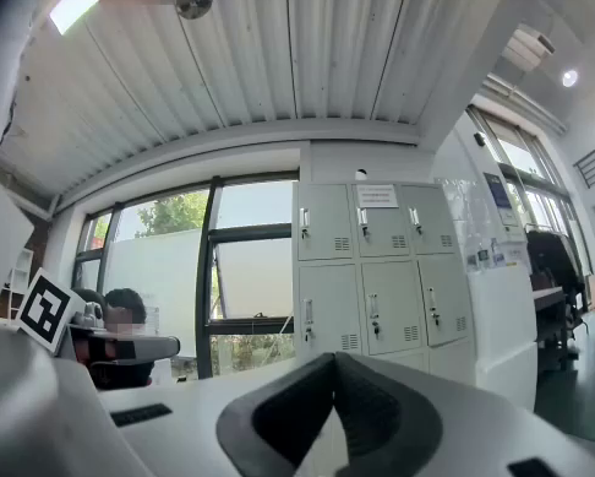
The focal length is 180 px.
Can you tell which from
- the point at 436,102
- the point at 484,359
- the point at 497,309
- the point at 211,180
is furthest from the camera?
the point at 211,180

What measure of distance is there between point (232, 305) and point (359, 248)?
4.291 ft

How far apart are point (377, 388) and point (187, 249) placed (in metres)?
2.168

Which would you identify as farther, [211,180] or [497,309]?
[211,180]

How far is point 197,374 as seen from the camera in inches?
54.23

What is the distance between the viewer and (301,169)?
1.630 metres

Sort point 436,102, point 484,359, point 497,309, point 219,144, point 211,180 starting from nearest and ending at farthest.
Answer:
point 484,359 < point 497,309 < point 436,102 < point 219,144 < point 211,180

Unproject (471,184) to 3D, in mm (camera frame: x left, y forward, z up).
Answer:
(-1238, 980, 445)

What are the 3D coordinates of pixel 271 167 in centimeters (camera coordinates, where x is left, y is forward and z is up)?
(29.0, 196.9, 75.6)

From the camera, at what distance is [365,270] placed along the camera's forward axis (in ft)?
2.625

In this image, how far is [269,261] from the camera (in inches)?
66.75

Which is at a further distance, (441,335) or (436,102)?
(436,102)

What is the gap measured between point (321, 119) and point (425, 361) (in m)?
2.100

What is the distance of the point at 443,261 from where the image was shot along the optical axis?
2.481 feet

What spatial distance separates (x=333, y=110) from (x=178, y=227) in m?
2.027

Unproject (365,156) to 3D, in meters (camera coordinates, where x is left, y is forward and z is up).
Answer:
(-0.619, 1.636, 0.800)

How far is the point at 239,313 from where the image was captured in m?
1.578

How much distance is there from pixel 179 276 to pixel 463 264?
2.352m

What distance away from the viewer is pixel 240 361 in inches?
55.70

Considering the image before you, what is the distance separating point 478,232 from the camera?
0.804m

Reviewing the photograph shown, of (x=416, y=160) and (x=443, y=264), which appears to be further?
(x=416, y=160)

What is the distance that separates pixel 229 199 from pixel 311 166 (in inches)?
37.67

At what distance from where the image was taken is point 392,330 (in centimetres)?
67.9
